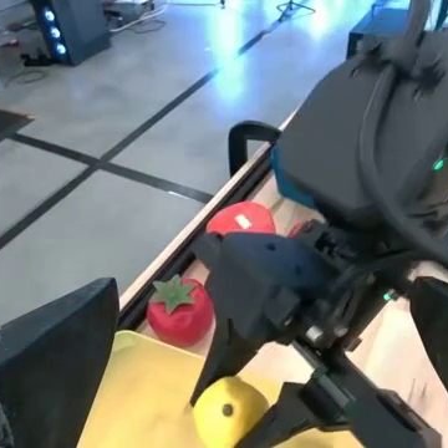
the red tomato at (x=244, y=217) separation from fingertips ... 0.35m.
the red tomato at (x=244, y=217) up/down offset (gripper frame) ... Down by 0.09m.
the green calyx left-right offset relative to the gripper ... Left by 0.07m.
